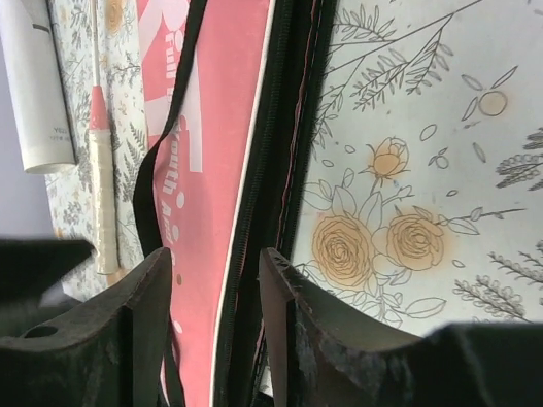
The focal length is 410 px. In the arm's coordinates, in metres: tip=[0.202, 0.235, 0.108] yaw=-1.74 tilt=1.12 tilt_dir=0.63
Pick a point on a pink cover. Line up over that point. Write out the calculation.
Pink cover: pixel (198, 178)
Spot straight below the gripper: (368, 227)
Error right in the image ≈ -0.099 m
Error up in the image ≈ 0.018 m
Image right, in the arm's axes = (cos(yaw), sin(yaw)) = (cos(-1.74), sin(-1.74)) = (-0.168, -0.986)
Image up, in the arm's axes = (-sin(yaw), cos(yaw)) = (0.986, -0.168)
Move = error right × image right + error up × image up = -0.099 × (-0.168, -0.986) + 0.018 × (0.986, -0.168) = (0.034, 0.095) m
New position = tip + move = (0.202, 0.235) + (0.034, 0.095) = (0.236, 0.330) m
Length of the move = √(0.034² + 0.095²) = 0.101 m
Lined up already (within 0.02 m)? 0.101 ≥ 0.02, so no
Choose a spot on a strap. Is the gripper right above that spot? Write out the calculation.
Strap: pixel (194, 15)
Spot straight below the gripper: (368, 227)
Error right in the image ≈ -0.089 m
Error up in the image ≈ 0.112 m
Image right, in the arm's axes = (cos(yaw), sin(yaw)) = (cos(-1.74), sin(-1.74)) = (-0.168, -0.986)
Image up, in the arm's axes = (-sin(yaw), cos(yaw)) = (0.986, -0.168)
Move = error right × image right + error up × image up = -0.089 × (-0.168, -0.986) + 0.112 × (0.986, -0.168) = (0.125, 0.069) m
New position = tip + move = (0.202, 0.235) + (0.125, 0.069) = (0.327, 0.304) m
Length of the move = √(0.125² + 0.069²) = 0.143 m
Lined up (within 0.02 m)? 0.143 ≥ 0.02, so no
